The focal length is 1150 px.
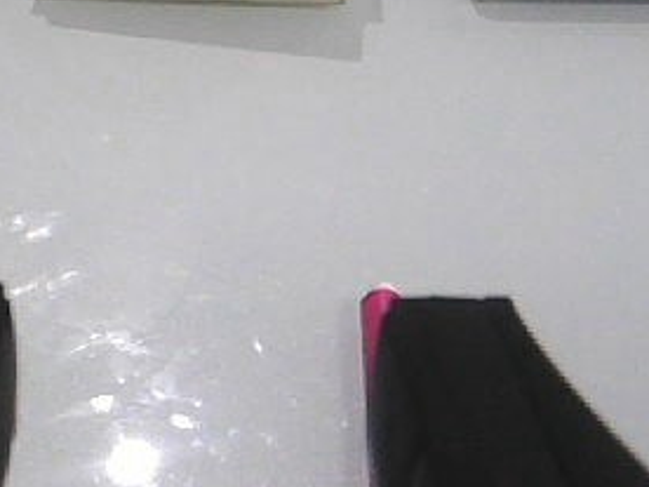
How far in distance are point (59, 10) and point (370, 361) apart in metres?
0.24

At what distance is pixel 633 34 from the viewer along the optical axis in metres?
0.55

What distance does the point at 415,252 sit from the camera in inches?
17.93

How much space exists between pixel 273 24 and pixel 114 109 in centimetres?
9.3

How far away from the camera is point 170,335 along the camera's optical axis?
42.1 cm

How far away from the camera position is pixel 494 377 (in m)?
0.10

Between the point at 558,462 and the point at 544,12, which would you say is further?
the point at 544,12

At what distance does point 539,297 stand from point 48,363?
0.18m

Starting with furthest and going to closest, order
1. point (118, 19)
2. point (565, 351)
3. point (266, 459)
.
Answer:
point (118, 19) > point (565, 351) > point (266, 459)

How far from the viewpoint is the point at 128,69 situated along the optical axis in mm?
512

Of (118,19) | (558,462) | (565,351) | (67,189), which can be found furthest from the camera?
(118,19)

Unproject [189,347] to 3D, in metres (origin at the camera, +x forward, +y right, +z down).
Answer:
(0.418, -0.049, 0.037)

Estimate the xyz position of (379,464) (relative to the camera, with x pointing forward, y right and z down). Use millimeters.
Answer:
(112, 5, 20)

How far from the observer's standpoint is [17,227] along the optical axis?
1.470ft

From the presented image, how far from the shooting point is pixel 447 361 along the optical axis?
0.10 metres

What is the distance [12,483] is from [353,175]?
18.5 centimetres

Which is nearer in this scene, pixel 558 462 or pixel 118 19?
pixel 558 462

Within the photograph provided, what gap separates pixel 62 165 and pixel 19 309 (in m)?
0.07

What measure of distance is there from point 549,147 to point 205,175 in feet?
0.48

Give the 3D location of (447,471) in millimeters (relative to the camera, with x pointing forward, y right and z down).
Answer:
(91, 9, 17)

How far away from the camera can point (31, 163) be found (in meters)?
0.47

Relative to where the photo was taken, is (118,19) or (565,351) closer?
(565,351)

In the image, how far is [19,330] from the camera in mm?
418
